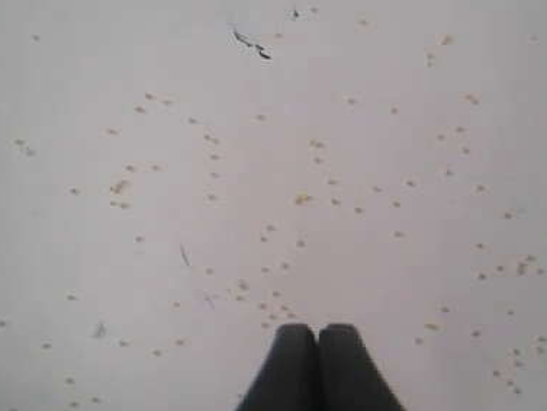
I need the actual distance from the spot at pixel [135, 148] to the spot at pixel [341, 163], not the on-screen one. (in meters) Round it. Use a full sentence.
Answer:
The distance of the spot at pixel [135, 148] from the spot at pixel [341, 163] is about 0.07 metres.
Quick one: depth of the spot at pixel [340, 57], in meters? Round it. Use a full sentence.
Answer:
The spot at pixel [340, 57] is at a depth of 0.22 metres.
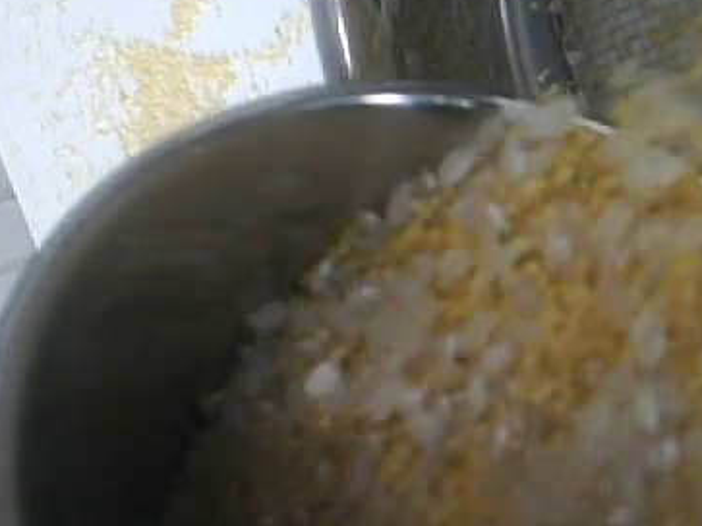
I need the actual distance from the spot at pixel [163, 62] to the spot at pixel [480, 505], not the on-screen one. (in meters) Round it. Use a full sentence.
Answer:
The distance of the spot at pixel [163, 62] from the spot at pixel [480, 505] is about 0.26 metres.
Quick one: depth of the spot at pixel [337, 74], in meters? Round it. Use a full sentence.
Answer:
The spot at pixel [337, 74] is at a depth of 0.15 metres.
